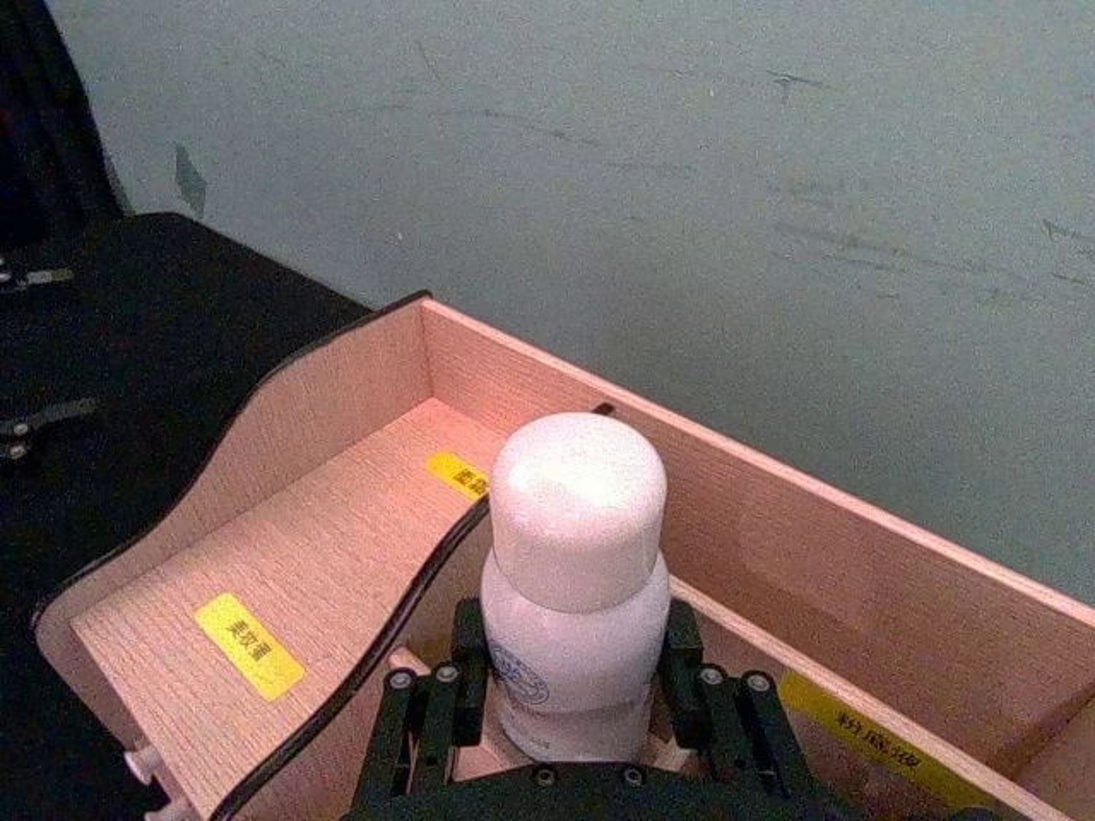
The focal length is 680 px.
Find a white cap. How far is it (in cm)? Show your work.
Position in the image: (575, 479)
Opposite edges: (579, 413), (579, 611)
Apparent size = 611 - 413 = 198 px
True size ~ 3.9 cm
Distance = focal length * true size / apparent size = 680 * 3.9 / 198 = 13.4 cm
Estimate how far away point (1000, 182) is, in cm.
24.4
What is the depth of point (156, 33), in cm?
58.4
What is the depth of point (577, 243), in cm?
38.9
